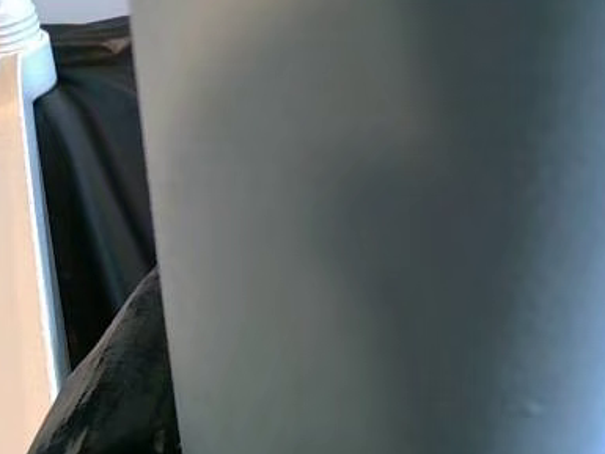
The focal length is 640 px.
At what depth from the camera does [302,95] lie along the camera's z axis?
48mm

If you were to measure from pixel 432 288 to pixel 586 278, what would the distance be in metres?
0.013

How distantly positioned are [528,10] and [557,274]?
2.2 cm

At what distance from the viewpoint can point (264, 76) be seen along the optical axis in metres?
0.048

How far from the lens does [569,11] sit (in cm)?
4.3

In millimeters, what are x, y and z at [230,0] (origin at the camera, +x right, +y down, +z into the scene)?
(-5, -17, 46)

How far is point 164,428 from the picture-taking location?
0.201 feet

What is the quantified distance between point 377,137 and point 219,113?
13 millimetres

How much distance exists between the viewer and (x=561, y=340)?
56 mm

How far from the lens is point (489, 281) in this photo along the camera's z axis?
0.053 meters

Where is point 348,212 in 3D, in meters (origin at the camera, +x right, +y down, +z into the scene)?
(0.004, -0.001, 0.051)

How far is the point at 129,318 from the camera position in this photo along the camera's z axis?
0.233 feet

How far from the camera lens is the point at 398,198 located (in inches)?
1.96

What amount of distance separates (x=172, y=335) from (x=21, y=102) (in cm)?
47.9

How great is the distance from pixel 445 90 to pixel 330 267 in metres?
0.017

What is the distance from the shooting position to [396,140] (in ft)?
0.157

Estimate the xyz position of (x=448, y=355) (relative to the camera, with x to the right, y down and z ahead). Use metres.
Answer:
(0.012, 0.011, 0.055)
